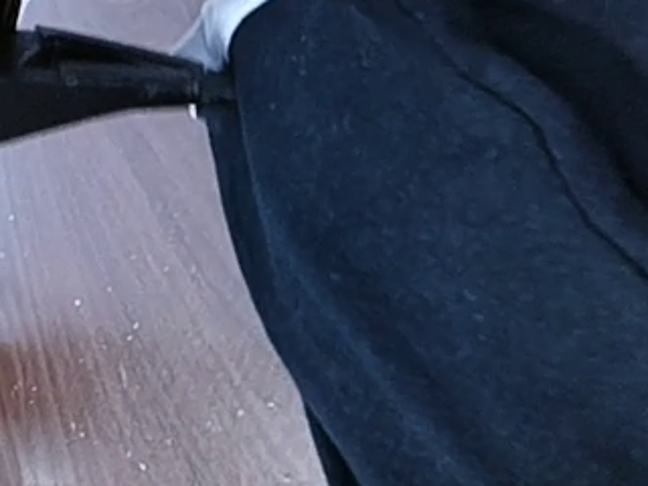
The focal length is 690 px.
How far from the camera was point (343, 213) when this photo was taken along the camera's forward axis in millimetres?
139

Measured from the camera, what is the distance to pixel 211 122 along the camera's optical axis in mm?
183

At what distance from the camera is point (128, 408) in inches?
8.44

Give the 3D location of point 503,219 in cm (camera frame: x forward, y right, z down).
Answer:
(10.8, 2.9, -0.4)

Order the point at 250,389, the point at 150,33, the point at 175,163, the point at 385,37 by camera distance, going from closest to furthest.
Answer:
the point at 385,37
the point at 250,389
the point at 175,163
the point at 150,33

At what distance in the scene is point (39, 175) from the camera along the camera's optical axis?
1.126 ft

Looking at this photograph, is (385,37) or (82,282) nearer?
(385,37)

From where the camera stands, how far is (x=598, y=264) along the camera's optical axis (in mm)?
94

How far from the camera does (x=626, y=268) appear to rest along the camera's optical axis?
3.55 inches

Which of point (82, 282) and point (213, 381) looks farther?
point (82, 282)

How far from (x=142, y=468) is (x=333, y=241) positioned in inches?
4.33

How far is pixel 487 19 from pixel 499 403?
70 millimetres

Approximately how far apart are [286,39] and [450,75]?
2.16 inches

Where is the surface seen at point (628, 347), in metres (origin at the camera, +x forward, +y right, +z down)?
(0.088, 0.042, 0.015)

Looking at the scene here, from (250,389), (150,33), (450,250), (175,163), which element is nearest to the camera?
(450,250)

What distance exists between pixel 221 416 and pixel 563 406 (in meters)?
0.102

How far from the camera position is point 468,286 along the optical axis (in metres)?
0.112

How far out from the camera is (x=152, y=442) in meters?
0.199

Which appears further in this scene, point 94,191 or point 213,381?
point 94,191

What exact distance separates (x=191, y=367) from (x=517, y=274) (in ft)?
0.366

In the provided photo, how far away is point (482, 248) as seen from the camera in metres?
0.111

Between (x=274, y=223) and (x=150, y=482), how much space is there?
9.7cm

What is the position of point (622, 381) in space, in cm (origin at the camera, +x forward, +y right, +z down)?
(8.8, 4.1, 1.9)
